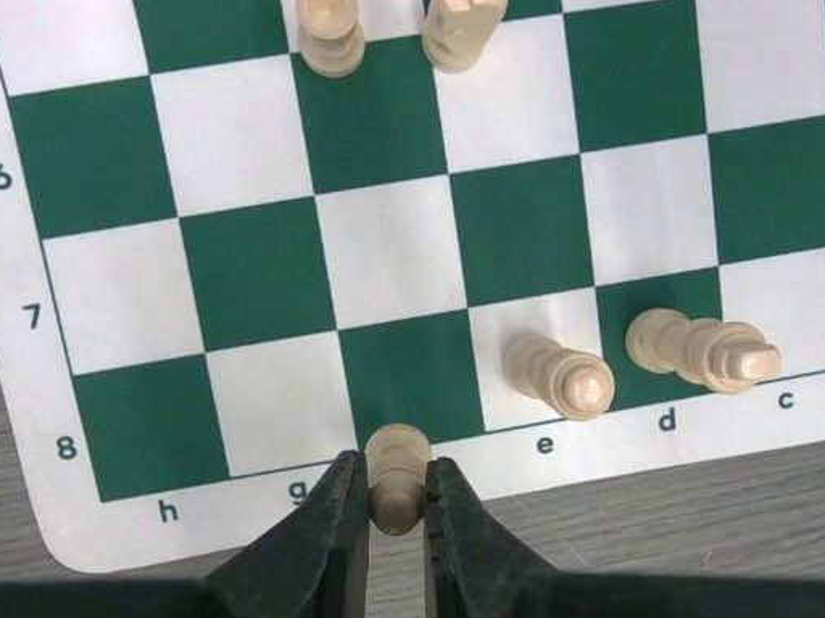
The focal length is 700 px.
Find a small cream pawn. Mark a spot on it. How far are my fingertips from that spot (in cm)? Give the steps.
Where the fingertips would meet: pixel (390, 472), depth ≈ 14.9 cm
Small cream pawn: pixel (556, 375), depth ≈ 15.7 cm
Forward = object depth − fingertip depth = 15.7 − 14.9 = 0.8 cm
Right of the fingertips ≈ 3.7 cm
Down from the fingertips ≈ -2.1 cm
Distance = √(forward² + right² + down²) = √(0.8² + 3.7² + (-2.1)²) = 4.3 cm
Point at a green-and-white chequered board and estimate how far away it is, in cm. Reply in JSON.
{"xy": [273, 240], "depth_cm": 18.9}
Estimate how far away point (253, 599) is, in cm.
7.3
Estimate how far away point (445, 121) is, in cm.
18.7
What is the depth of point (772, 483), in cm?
21.3
